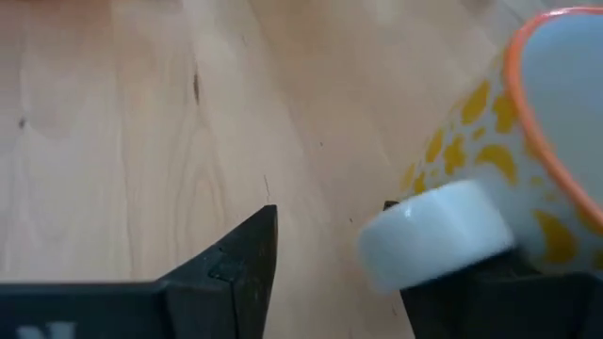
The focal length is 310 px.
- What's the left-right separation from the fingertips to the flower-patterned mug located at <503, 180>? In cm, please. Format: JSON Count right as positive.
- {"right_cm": 3.3}
